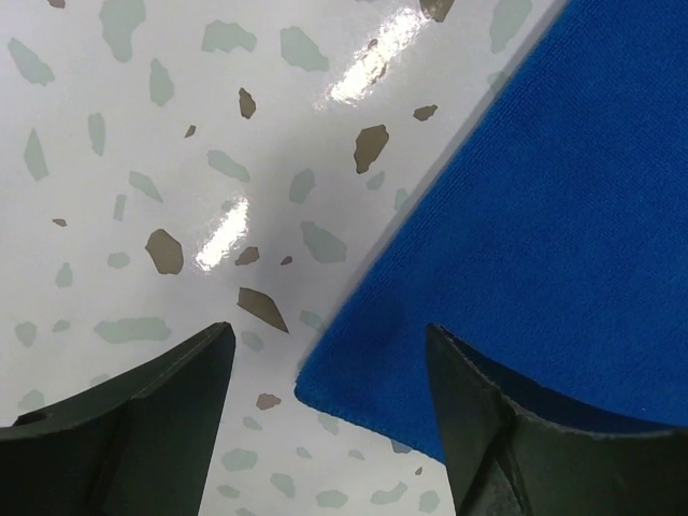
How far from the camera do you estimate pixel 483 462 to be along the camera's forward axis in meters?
0.087

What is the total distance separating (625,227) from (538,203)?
1.46 inches

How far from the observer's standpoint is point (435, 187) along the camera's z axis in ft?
0.522

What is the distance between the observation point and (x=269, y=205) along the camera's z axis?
16.3 centimetres

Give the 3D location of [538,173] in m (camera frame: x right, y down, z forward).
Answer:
(0.071, -0.033, 0.158)

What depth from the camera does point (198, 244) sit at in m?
0.167

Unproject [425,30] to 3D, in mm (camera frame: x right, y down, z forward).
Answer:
(26, -81, 146)

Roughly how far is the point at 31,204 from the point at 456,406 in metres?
0.171

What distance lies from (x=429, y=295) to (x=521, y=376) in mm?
78

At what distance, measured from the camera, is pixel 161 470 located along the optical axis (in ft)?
0.296

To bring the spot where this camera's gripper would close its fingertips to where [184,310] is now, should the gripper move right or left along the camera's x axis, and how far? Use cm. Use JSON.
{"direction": "left", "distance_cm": 6.2}

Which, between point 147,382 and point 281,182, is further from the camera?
point 281,182

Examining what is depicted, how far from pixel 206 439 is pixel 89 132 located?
0.119 meters

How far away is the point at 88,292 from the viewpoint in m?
0.172

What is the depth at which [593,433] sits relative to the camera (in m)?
0.051

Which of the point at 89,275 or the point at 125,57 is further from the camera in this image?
the point at 89,275

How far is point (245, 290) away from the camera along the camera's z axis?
0.568ft

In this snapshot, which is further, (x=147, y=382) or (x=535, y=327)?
(x=535, y=327)

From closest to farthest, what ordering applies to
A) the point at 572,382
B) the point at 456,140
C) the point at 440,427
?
the point at 440,427 → the point at 456,140 → the point at 572,382

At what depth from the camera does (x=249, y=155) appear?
6.20 inches

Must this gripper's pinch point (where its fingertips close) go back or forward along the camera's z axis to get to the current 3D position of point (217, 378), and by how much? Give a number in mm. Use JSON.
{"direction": "back", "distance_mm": 19}

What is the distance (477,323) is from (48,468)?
0.498 ft

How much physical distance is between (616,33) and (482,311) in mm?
111

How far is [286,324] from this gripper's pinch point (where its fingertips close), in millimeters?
35

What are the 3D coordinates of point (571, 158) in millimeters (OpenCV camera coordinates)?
(83, -39, 156)

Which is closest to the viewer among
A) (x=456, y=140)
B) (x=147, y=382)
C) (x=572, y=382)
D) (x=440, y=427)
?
(x=147, y=382)

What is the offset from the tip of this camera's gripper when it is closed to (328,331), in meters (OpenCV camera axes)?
(-0.001, 0.005, 0.030)
